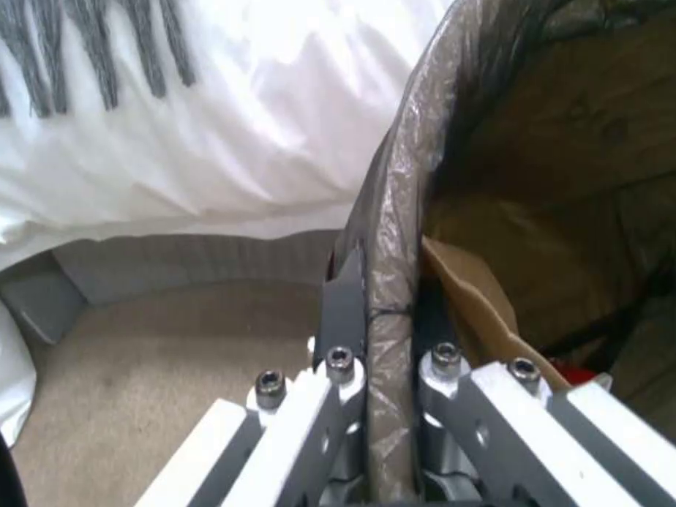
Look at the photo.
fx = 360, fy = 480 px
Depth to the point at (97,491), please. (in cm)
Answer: 59.8
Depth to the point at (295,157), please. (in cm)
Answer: 43.4
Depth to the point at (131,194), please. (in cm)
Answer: 50.2
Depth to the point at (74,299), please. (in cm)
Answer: 80.3
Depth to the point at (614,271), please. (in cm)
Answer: 23.7
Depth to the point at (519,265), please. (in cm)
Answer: 24.0
